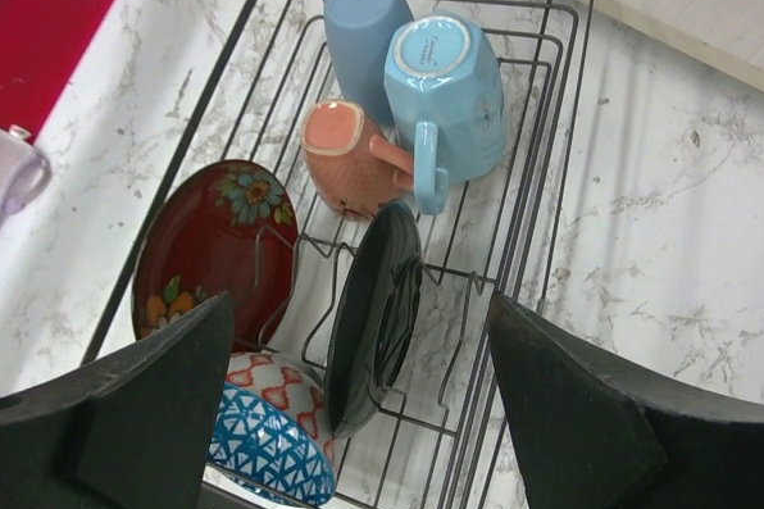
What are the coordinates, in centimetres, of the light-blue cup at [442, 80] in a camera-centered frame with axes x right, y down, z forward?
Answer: (4.6, -9.4, 29.8)
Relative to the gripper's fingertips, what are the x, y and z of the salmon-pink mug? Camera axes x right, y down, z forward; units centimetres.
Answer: (-0.1, -6.6, 19.3)
